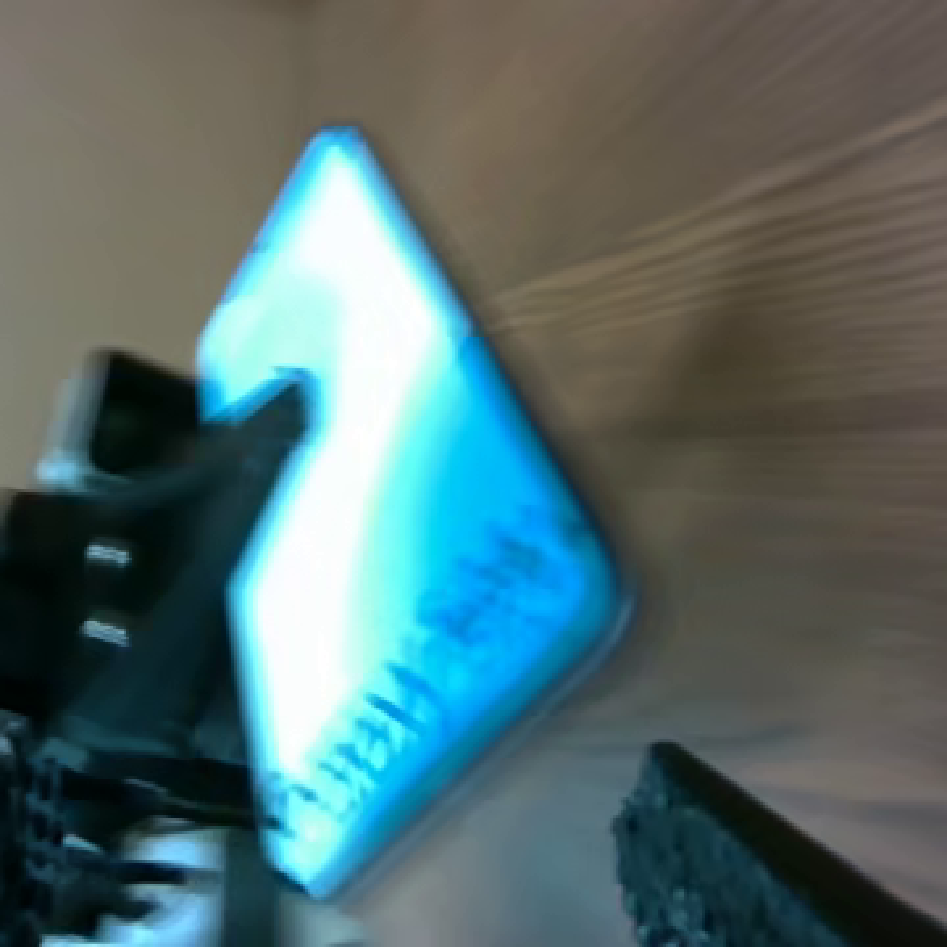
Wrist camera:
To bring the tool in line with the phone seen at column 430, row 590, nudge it right.
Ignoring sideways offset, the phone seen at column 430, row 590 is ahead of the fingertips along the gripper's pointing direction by 34 mm.
